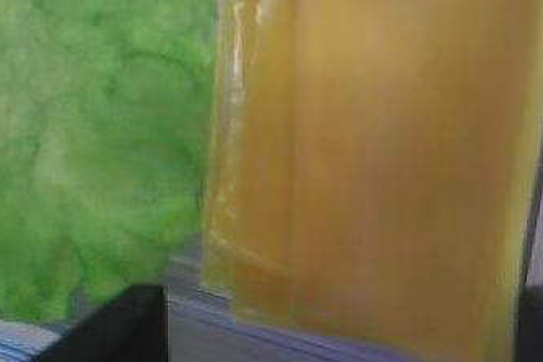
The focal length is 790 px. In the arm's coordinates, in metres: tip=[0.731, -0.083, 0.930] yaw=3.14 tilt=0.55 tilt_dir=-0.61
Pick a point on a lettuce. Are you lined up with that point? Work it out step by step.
Lettuce: pixel (18, 33)
Where the gripper would land: (421, 298)
Offset right in the picture ≈ -0.119 m
Offset up in the picture ≈ 0.058 m
Picture right, in the arm's axes = (cos(yaw), sin(yaw)) = (cos(3.14), sin(3.14)) = (-1.000, 0.002)
Picture up, in the arm's axes = (-sin(yaw), cos(yaw)) = (-0.002, -1.000)
Move = offset right × picture right + offset up × picture up = -0.119 × (-1.000, 0.002) + 0.058 × (-0.002, -1.000) = (0.119, -0.058) m
Target = tip + move = (0.731, -0.083) + (0.119, -0.058) = (0.850, -0.141) m
Distance to move = √(0.119² + (-0.058)²) = 0.132 m
Lined up (within 0.02 m)? 0.132 ≥ 0.02, so no
